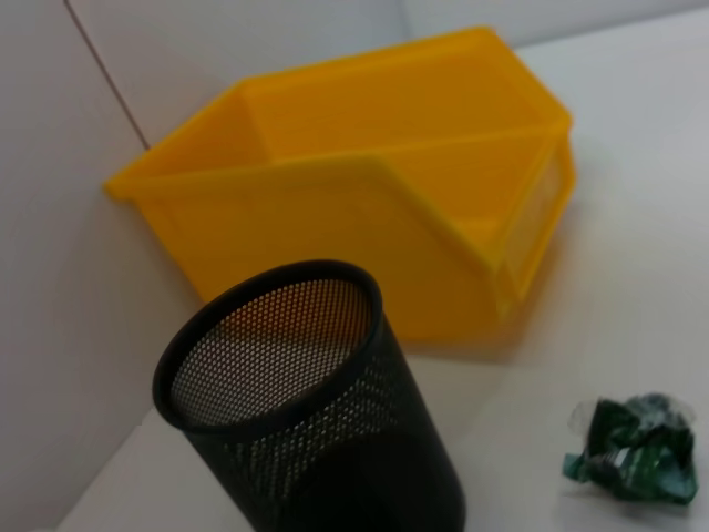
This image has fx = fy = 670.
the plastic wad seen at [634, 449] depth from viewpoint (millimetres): 225
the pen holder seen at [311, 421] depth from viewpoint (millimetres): 194
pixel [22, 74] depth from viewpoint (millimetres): 340
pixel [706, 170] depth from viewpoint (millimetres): 397
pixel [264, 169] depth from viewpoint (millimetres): 307
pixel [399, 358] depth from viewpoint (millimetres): 225
